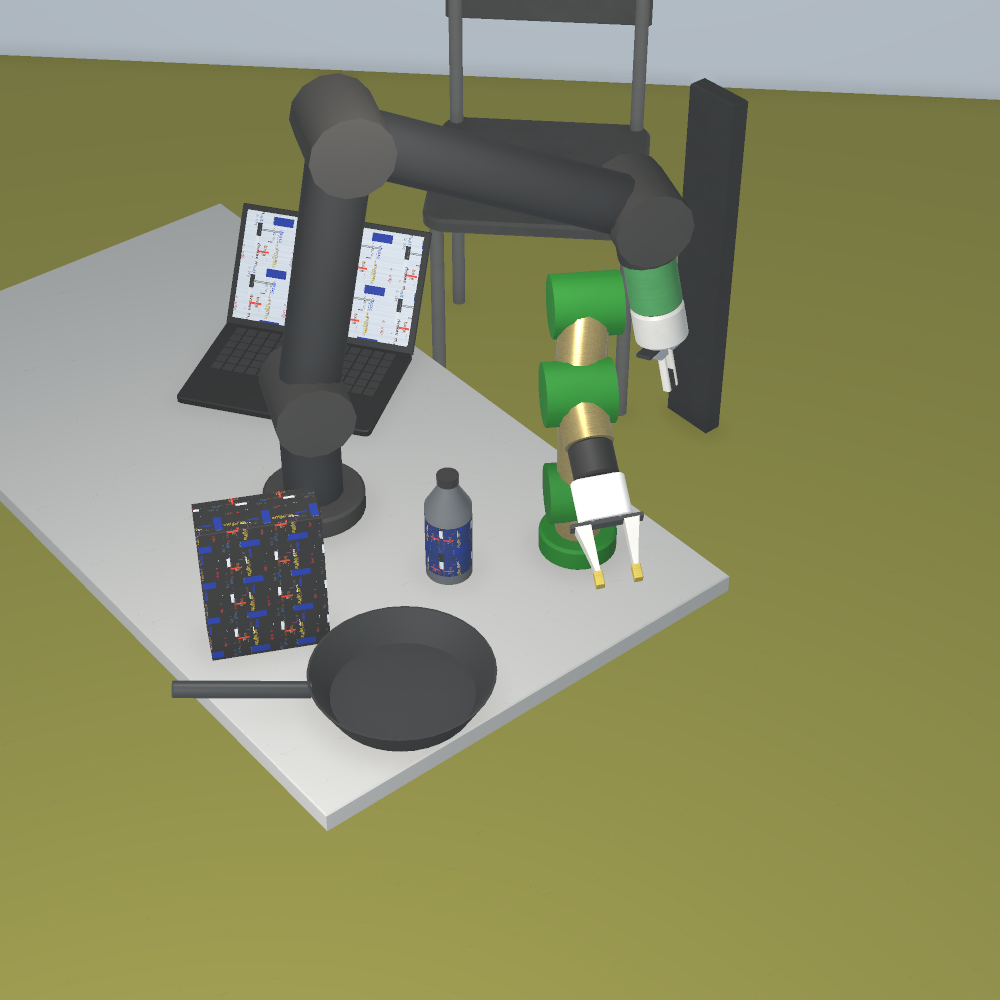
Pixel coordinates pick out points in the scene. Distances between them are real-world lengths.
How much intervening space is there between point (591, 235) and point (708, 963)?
147.9 centimetres

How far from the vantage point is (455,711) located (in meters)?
2.515

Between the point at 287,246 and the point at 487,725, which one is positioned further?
the point at 287,246

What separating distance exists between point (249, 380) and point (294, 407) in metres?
0.426

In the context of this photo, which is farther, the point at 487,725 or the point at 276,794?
the point at 276,794

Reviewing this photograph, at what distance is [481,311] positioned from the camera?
448.4cm

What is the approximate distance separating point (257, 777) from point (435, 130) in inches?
52.97

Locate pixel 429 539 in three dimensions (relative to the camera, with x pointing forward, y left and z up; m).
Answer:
(2.666, 0.094, -0.053)

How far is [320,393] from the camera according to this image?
8.626ft

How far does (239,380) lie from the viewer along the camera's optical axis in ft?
9.970

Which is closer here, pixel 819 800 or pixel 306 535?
pixel 306 535

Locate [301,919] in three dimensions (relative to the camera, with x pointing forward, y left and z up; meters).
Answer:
(3.175, 0.316, -0.667)

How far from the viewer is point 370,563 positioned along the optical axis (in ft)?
8.976

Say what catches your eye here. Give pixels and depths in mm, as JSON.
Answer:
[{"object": "pan", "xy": [385, 678], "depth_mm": 2560}]

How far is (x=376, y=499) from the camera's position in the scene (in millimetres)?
2841

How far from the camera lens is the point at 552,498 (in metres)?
2.658

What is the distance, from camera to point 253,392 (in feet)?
9.894

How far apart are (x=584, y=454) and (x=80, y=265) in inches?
48.17
